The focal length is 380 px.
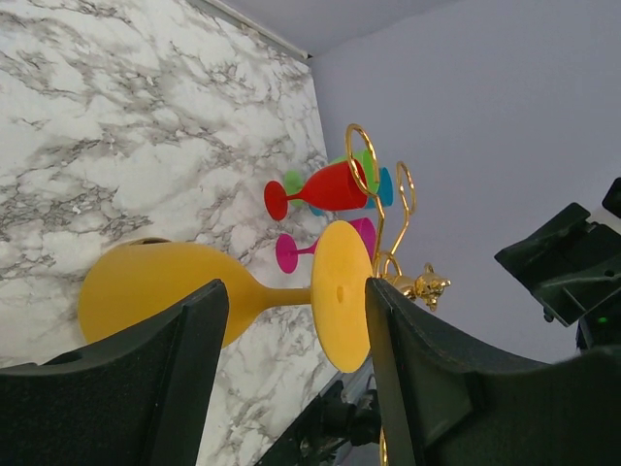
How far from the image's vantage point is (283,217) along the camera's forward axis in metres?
0.72

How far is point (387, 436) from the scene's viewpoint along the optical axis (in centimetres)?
10.8

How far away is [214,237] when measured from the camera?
1.810 feet

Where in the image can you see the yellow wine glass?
(156, 292)

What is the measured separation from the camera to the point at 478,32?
2.592 feet

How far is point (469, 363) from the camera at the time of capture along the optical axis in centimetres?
6.6

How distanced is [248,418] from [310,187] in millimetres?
374

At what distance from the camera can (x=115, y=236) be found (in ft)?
1.36

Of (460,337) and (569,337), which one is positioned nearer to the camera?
(460,337)

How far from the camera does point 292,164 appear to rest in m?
0.78

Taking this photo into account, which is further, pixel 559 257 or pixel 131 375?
pixel 559 257

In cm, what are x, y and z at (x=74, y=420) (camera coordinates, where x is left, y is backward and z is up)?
(3.5, -5.4, -2.6)

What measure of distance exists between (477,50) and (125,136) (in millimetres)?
723

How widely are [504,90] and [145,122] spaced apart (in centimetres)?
70.0

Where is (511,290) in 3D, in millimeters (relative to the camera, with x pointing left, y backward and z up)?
(-433, -828, -115)

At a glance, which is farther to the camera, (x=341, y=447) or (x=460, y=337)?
(x=341, y=447)

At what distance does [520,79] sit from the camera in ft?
2.51

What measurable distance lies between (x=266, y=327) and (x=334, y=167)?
28.6cm
